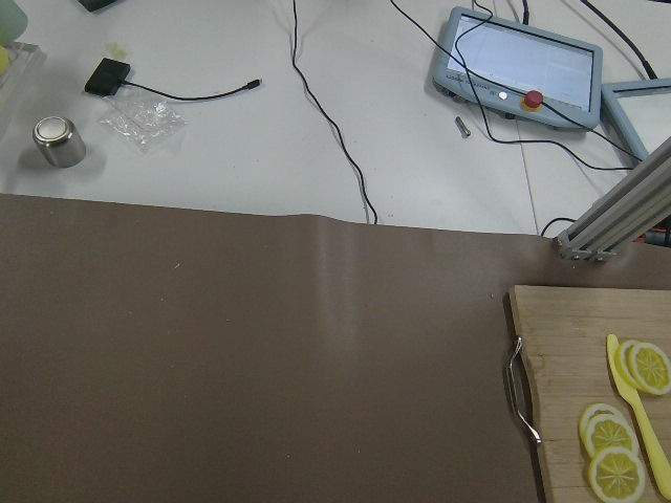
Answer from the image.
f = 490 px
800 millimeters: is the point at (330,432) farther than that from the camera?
Nope.
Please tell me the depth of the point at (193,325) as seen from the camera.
Around 52.9 centimeters.
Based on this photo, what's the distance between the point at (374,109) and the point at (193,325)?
About 50.7 centimeters apart.
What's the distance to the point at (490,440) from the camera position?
It's roughly 51.5 centimeters from the lens.
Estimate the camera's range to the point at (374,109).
Depth: 84.5 centimeters.
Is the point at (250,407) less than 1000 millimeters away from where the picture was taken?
Yep.
